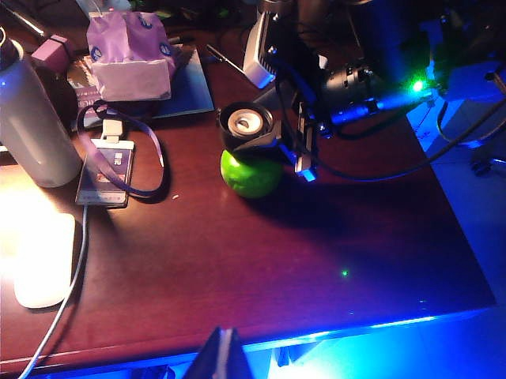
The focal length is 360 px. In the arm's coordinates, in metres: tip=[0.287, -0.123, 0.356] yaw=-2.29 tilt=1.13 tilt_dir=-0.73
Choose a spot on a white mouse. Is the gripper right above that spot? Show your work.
White mouse: pixel (43, 274)
Spot straight below the gripper: below the picture
Offset right in the picture ≈ -0.224 m
Offset up in the picture ≈ 0.130 m
Picture right, in the arm's axes = (cos(yaw), sin(yaw)) = (cos(-2.29), sin(-2.29)) = (-0.659, -0.752)
Picture up, in the arm's axes = (-sin(yaw), cos(yaw)) = (0.752, -0.659)
Move = offset right × picture right + offset up × picture up = -0.224 × (-0.659, -0.752) + 0.130 × (0.752, -0.659) = (0.245, 0.083) m
Target = tip + move = (0.287, -0.123) + (0.245, 0.083) = (0.532, -0.040) m
Length of the move = √(0.245² + 0.083²) = 0.259 m
Lined up (within 0.02 m)? 0.259 ≥ 0.02, so no
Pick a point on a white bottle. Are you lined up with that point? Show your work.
White bottle: pixel (34, 136)
Spot straight below the gripper: below the picture
Offset right in the picture ≈ -0.234 m
Offset up in the picture ≈ 0.249 m
Picture right, in the arm's axes = (cos(yaw), sin(yaw)) = (cos(-2.29), sin(-2.29)) = (-0.659, -0.752)
Picture up, in the arm's axes = (-sin(yaw), cos(yaw)) = (0.752, -0.659)
Move = offset right × picture right + offset up × picture up = -0.234 × (-0.659, -0.752) + 0.249 × (0.752, -0.659) = (0.341, 0.012) m
Target = tip + move = (0.287, -0.123) + (0.341, 0.012) = (0.628, -0.111) m
Length of the move = √(0.341² + 0.012²) = 0.341 m
Lined up (within 0.02 m)? 0.341 ≥ 0.02, so no
